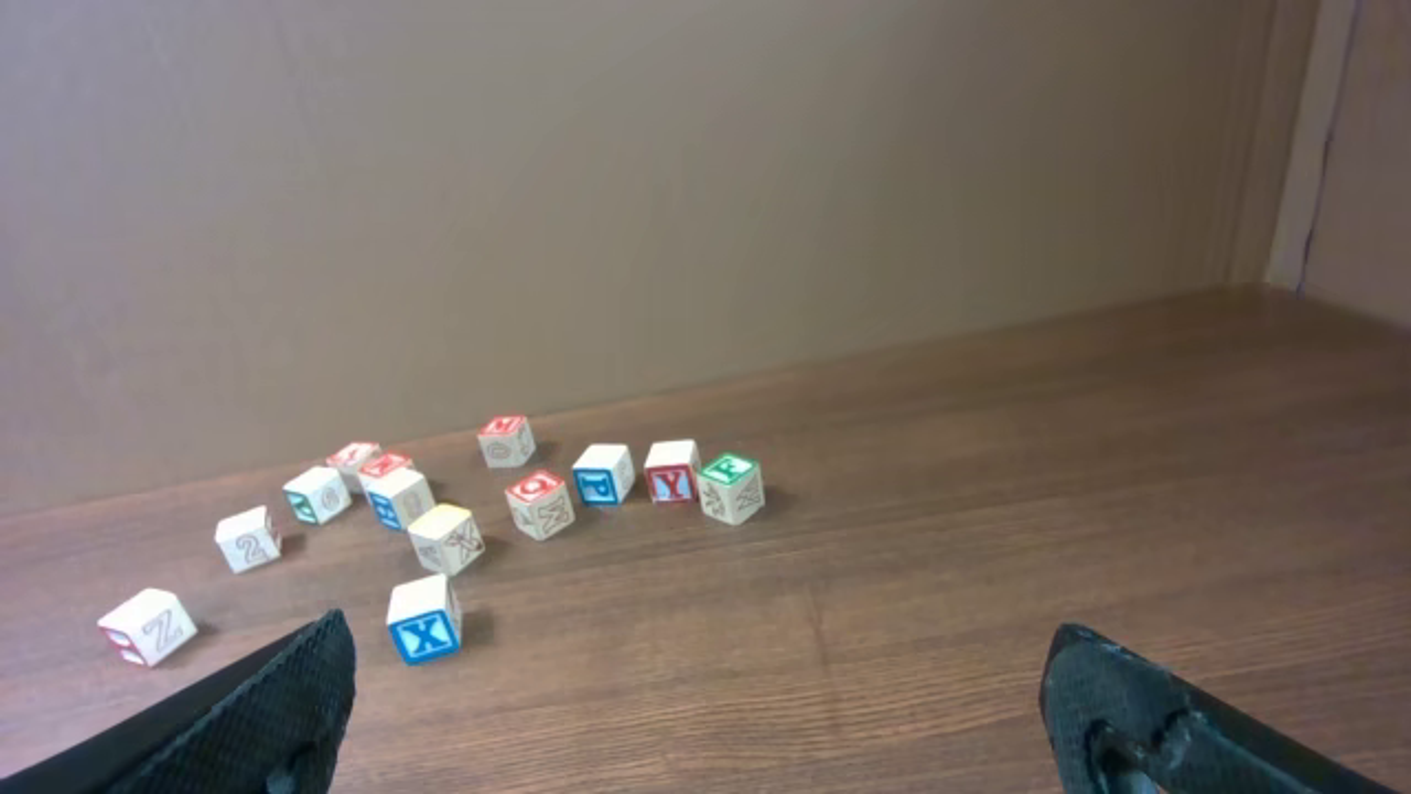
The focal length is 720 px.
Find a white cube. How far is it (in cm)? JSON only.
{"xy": [148, 627], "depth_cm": 40.7}
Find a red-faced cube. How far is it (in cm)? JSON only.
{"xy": [673, 459], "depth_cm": 46.3}
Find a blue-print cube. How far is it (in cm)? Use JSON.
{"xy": [424, 609], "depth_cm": 36.6}
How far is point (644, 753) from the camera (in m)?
0.303
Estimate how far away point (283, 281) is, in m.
0.572
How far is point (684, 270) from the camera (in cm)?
59.3
